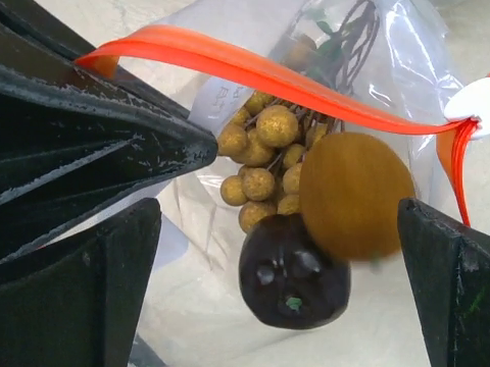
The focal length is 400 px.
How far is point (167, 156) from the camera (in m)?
0.123
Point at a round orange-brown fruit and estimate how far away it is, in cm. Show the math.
Position in the image: (356, 195)
Edge pixels: (349, 260), (363, 134)
Apparent size = sqrt((363 - 349)**2 + (260 - 134)**2) = 127 px
True size ~ 6.1 cm
Distance = focal length * true size / apparent size = 400 * 6.1 / 127 = 19.2 cm
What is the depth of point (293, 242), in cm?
20.7
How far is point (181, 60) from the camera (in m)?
0.094
